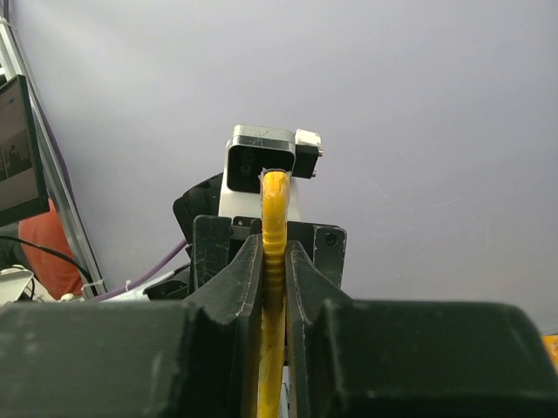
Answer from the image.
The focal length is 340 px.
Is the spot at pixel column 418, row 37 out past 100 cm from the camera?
no
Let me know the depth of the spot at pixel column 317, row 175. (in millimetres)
664 mm
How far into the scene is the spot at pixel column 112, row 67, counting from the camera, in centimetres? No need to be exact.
61 cm
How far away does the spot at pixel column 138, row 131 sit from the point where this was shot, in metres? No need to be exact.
0.63 m
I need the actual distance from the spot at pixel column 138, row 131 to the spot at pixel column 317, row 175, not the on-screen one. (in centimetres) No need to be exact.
35 cm
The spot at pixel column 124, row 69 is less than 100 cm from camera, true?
yes
